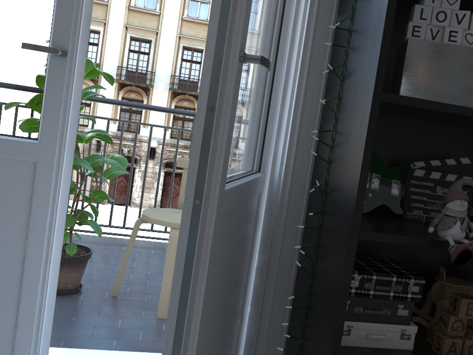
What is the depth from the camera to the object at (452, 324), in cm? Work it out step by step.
Edge pixels: (439, 320), (466, 326)
Real size across the line of sight ≈ 7.1 cm
Apparent size = √((466 − 439)² + (326 − 320)²) = 28 px
Focal length ≈ 490 px
Distance = focal length × real size / apparent size = 490 × 7.1 / 28 = 124.2 cm
